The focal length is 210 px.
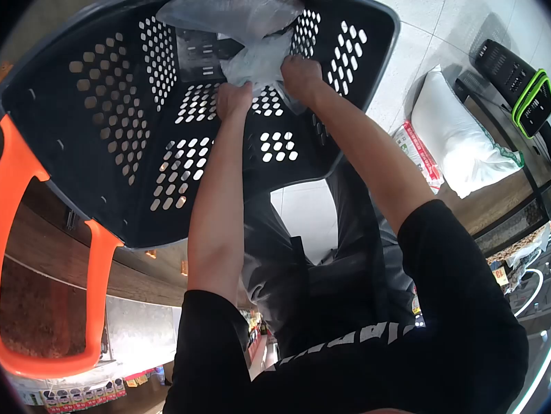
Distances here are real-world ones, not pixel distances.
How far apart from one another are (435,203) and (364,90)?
0.685 ft

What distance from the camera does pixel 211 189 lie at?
28.2 centimetres

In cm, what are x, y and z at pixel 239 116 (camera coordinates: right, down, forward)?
(-6.5, -15.8, 34.6)

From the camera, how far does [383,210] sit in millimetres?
237

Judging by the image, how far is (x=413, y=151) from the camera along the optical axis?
996mm

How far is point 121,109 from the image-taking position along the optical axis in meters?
0.27

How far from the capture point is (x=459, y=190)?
2.633 feet

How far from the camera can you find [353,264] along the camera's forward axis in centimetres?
41.6

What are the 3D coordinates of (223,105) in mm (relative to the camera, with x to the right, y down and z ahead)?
(-101, -193, 365)

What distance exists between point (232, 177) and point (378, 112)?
987 mm

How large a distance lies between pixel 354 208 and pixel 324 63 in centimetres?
32.5

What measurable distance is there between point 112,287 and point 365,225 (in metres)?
0.54

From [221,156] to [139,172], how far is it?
21.9 cm

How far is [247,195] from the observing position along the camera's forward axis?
462 millimetres

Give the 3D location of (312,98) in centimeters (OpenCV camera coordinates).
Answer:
(5.9, -17.6, 31.0)

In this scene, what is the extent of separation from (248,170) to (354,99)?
266mm

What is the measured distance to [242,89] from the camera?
0.37 metres

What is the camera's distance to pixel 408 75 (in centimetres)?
71.1
